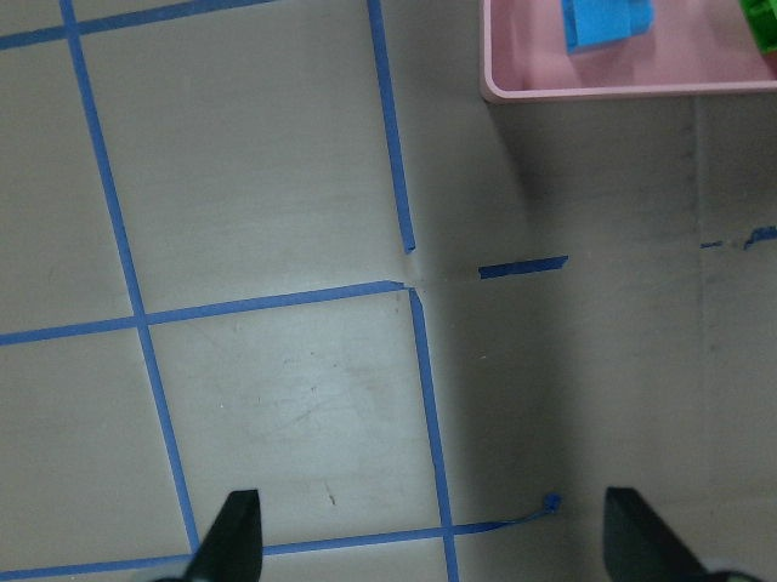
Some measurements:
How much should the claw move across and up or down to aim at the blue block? 13.3 centimetres right and 22.4 centimetres up, then it's aligned.
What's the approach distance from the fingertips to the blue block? It's 26.4 centimetres.
